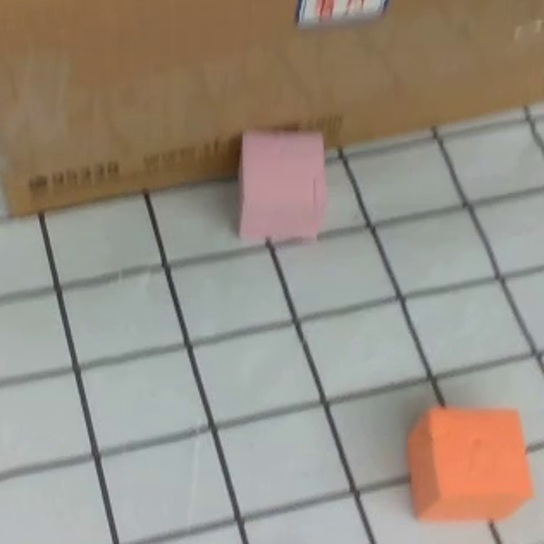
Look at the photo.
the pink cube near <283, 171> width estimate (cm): 3.6
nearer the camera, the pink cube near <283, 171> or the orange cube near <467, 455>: orange cube
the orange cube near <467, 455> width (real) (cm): 4.7
